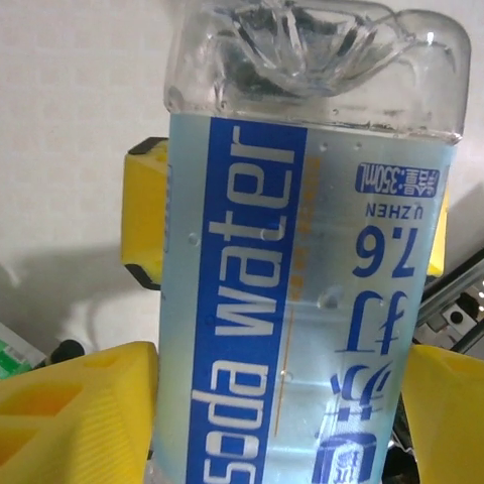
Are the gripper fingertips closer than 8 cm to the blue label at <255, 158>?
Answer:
Yes.
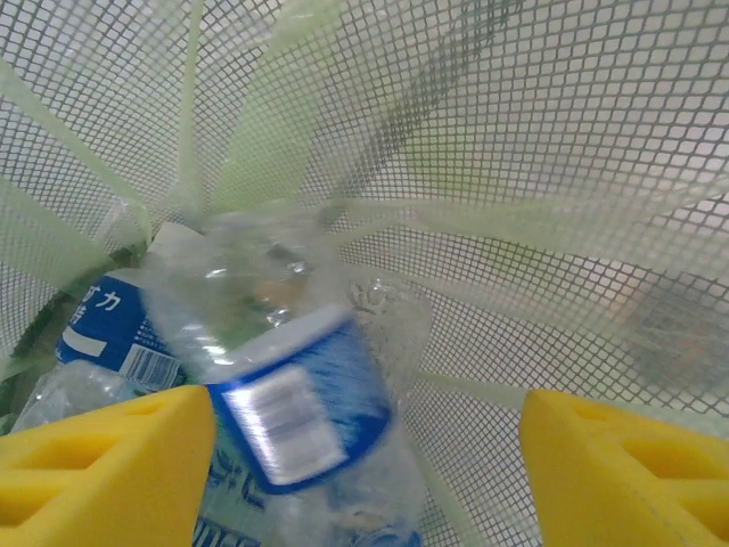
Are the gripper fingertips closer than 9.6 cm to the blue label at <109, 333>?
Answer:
No.
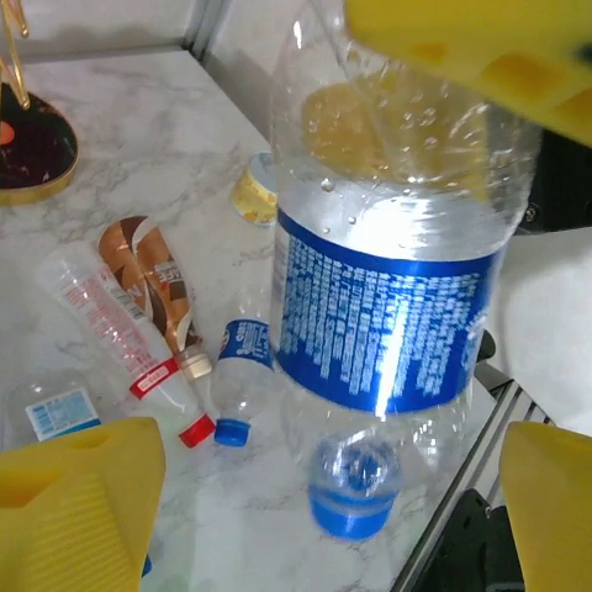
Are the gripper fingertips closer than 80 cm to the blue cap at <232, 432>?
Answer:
Yes.
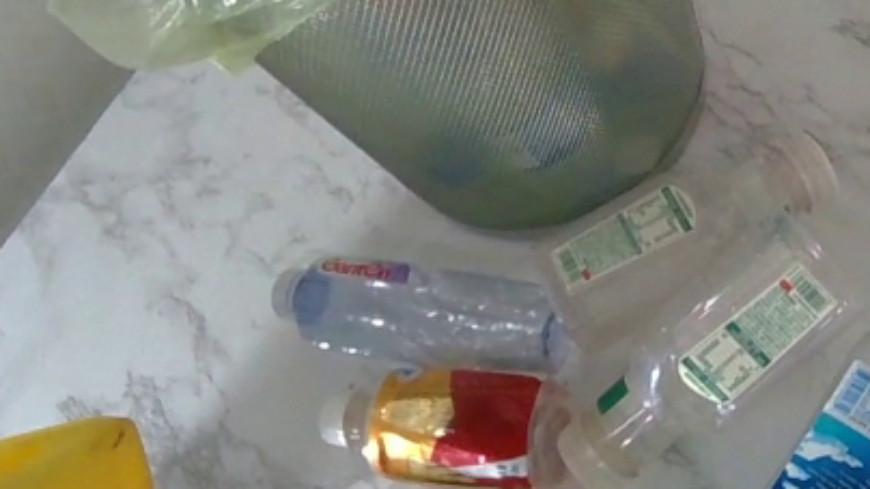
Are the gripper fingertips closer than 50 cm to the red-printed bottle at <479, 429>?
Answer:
Yes.
